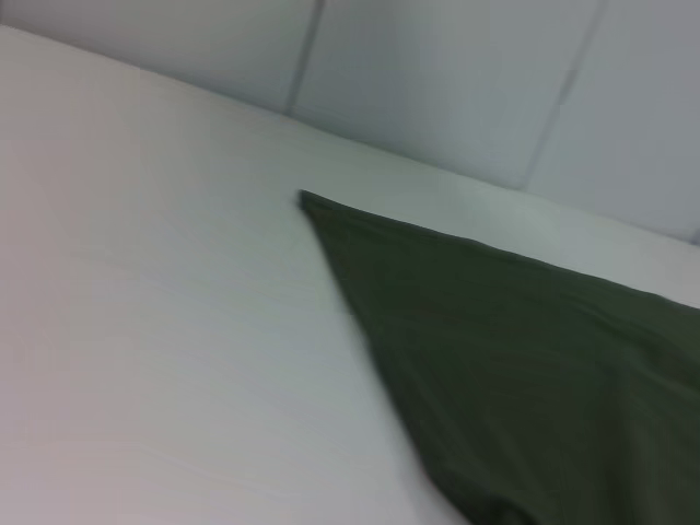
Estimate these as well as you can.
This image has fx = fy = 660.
> Give me the range from the camera to the spot at pixel x=37, y=107.
approx. 0.608 m
> Give me the range from the camera to the spot at pixel x=601, y=293.
approx. 0.687 m
> Give me the range from the camera to the spot at pixel x=580, y=138.
approx. 1.058 m
> Give me the range from the camera to the spot at pixel x=377, y=148.
approx. 0.984 m
> Give me the range from the camera to the spot at pixel x=267, y=302.
approx. 0.407 m
> Give me the range from the camera to the spot at pixel x=477, y=150.
approx. 1.023 m
> Is the spot at pixel x=435, y=106 in excess of 0.7 m from the lens?
yes
